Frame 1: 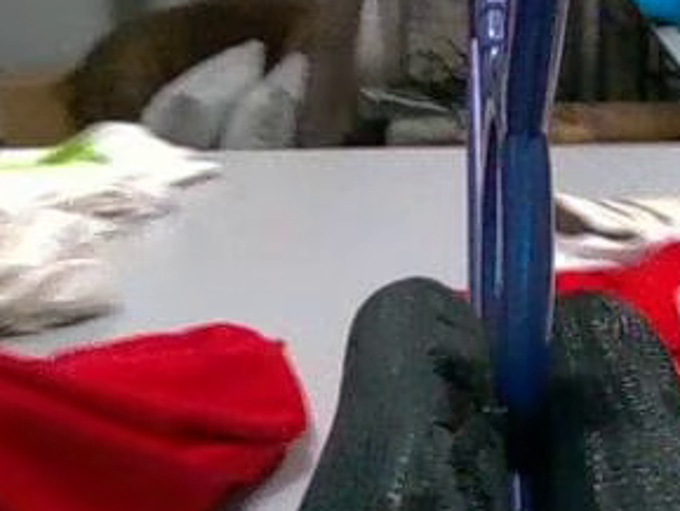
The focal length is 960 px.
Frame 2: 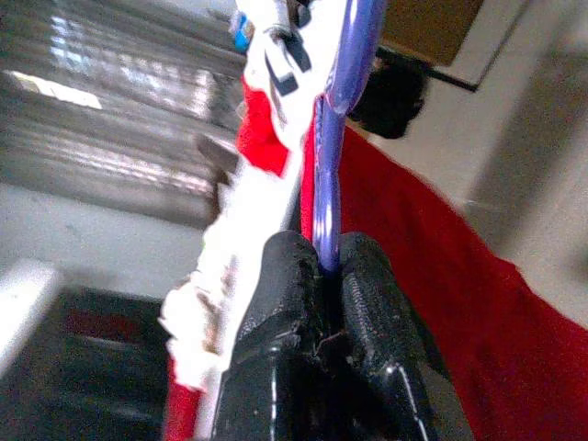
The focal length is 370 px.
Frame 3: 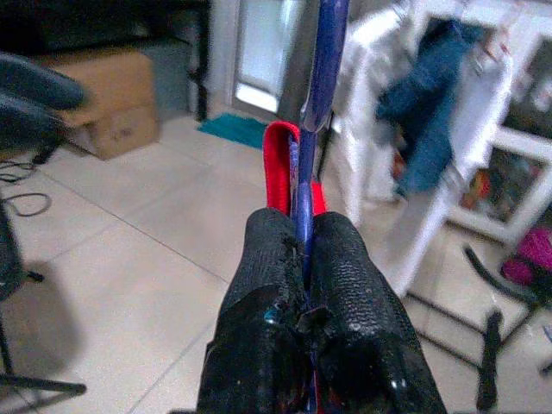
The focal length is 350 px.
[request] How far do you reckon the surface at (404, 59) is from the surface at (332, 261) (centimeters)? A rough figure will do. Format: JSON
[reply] {"value_cm": 85}
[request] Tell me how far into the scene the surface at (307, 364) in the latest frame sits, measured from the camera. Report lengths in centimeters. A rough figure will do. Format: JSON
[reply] {"value_cm": 6}
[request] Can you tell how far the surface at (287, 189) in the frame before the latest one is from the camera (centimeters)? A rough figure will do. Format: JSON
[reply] {"value_cm": 49}
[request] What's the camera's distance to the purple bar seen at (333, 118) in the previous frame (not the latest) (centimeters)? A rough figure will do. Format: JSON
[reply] {"value_cm": 8}
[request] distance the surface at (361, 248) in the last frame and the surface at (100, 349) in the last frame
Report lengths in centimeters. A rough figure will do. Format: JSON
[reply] {"value_cm": 99}
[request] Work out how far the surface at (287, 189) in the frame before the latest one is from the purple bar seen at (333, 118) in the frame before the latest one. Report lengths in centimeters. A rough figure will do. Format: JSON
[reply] {"value_cm": 41}
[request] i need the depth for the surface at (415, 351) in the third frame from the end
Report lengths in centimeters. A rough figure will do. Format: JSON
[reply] {"value_cm": 8}
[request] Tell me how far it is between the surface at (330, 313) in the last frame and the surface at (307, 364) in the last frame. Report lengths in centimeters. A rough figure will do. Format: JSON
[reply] {"value_cm": 1}
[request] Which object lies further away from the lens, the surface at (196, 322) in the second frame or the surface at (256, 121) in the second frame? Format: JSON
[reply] {"value": "surface at (196, 322) in the second frame"}
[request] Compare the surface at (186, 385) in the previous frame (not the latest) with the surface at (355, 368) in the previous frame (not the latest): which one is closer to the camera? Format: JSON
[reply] {"value": "surface at (355, 368) in the previous frame (not the latest)"}
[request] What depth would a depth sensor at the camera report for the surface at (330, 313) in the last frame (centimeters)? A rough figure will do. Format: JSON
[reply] {"value_cm": 6}
